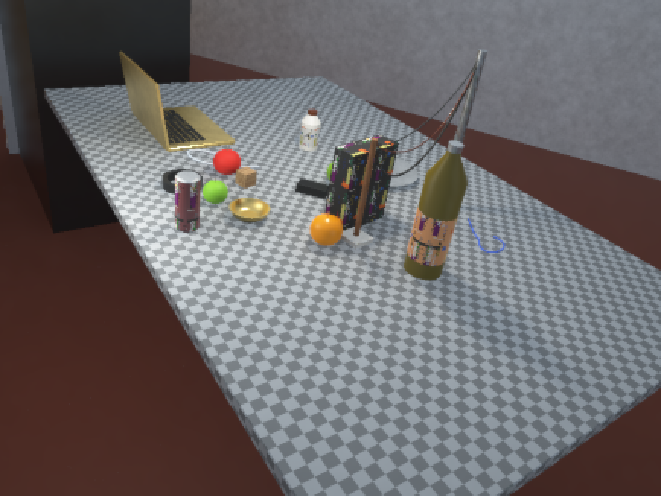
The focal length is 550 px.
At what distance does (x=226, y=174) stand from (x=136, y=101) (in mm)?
447

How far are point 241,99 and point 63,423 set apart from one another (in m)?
1.22

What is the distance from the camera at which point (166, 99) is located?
6.373 feet

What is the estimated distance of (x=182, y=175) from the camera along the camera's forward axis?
119.9 cm

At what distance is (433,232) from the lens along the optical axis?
116.4cm

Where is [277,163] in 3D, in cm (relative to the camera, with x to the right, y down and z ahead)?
(-15.5, -25.2, 163.0)

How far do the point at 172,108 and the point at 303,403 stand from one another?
1284 millimetres

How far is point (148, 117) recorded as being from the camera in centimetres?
163.8

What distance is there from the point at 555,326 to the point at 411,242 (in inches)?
13.48

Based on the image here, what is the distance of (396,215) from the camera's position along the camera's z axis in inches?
57.66

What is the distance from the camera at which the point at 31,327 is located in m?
1.91

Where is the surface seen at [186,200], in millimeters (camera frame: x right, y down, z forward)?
(-313, -106, 1207)

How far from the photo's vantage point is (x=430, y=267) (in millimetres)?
1212

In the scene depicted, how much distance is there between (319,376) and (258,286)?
0.26 metres

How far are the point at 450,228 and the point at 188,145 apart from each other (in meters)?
0.85

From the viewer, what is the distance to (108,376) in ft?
5.86

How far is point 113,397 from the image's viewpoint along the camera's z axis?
5.646 feet

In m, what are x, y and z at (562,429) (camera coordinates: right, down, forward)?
(0.384, 0.299, 0.928)
